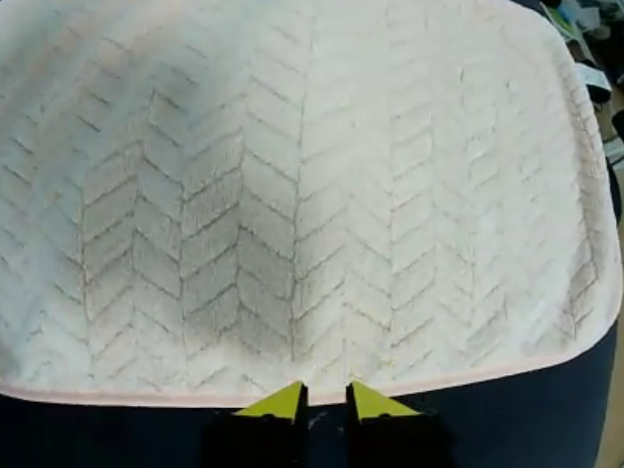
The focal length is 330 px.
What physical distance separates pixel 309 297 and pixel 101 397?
12.4cm

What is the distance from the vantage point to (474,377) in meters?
0.156

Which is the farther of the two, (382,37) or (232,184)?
(382,37)

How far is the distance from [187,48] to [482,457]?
32.4 centimetres

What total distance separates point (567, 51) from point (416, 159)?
283 mm

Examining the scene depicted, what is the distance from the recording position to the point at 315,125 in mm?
171

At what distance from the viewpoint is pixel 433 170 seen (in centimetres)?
17.7

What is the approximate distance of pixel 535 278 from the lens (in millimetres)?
175

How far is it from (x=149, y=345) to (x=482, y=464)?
217mm

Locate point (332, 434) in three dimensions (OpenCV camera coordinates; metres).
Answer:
(0.010, 0.102, 0.144)

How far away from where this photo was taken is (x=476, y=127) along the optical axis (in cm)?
19.0

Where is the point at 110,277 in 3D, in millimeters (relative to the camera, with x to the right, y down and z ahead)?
(-101, 18, 140)

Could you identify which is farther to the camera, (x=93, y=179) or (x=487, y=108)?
(x=487, y=108)

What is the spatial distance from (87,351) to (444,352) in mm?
189

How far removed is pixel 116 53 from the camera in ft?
0.530

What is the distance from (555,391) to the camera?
0.172m

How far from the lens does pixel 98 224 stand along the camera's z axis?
0.143m

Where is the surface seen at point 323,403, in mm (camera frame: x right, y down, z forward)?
(5, 82, 143)

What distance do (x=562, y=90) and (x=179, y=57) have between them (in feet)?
1.066

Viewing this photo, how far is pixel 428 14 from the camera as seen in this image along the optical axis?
0.676 feet
